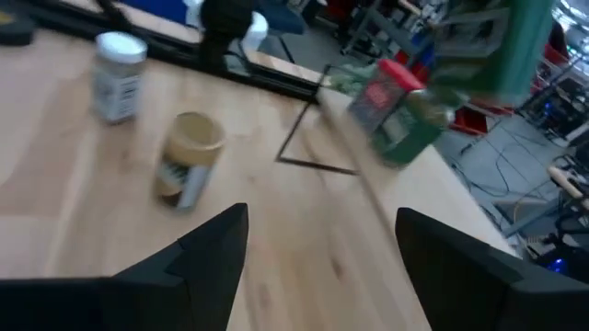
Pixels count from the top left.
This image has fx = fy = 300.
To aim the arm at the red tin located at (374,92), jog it 0.089 meters to the right and 0.011 meters up.
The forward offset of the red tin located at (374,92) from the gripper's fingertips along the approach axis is 0.294 meters.
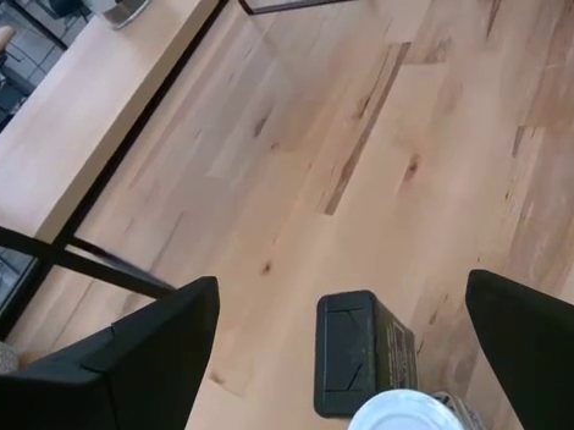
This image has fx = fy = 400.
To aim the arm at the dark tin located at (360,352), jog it 0.016 meters to the right and 0.061 meters down.
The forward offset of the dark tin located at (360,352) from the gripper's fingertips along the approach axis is 0.053 meters.
